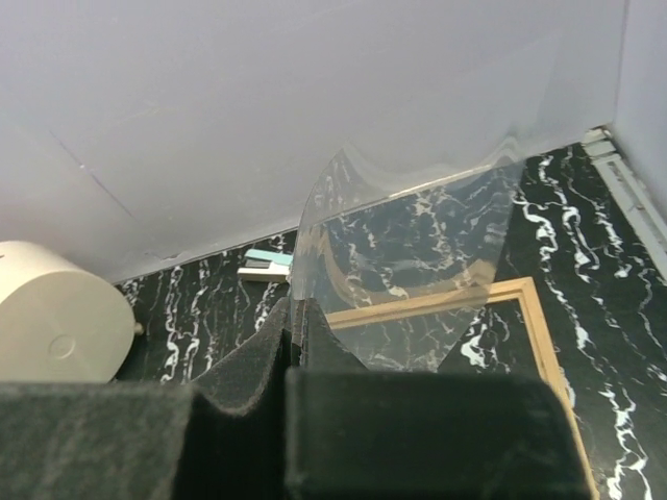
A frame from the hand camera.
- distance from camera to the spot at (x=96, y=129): 64.7 centimetres
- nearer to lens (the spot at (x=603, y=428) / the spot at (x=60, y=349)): the spot at (x=603, y=428)
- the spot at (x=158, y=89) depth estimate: 60.4 centimetres
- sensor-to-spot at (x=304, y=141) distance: 68.3 centimetres
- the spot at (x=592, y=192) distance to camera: 64.3 centimetres
